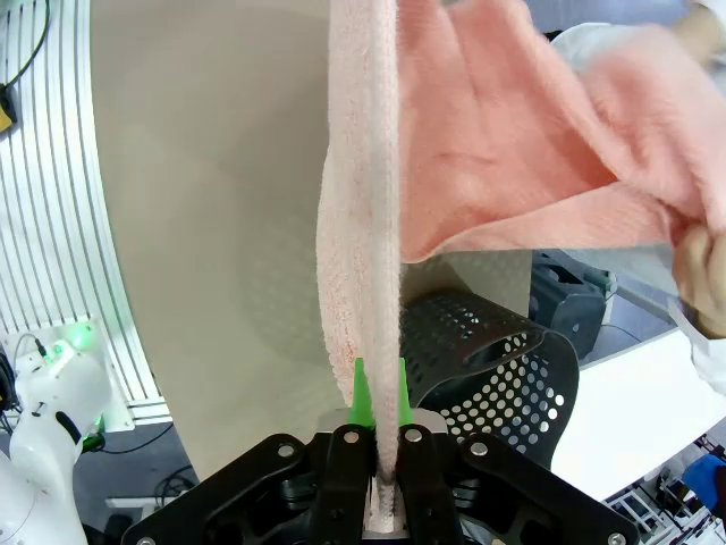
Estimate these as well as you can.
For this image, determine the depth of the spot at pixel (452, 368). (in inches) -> approximately 15.6 inches
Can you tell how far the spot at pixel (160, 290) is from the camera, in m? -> approximately 0.496 meters
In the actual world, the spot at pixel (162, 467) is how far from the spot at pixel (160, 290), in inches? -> approximately 68.2 inches
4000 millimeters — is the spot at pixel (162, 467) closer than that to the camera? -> yep
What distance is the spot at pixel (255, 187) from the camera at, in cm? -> approximately 48.8 centimeters
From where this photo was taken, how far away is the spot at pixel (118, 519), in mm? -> approximately 1774 millimeters
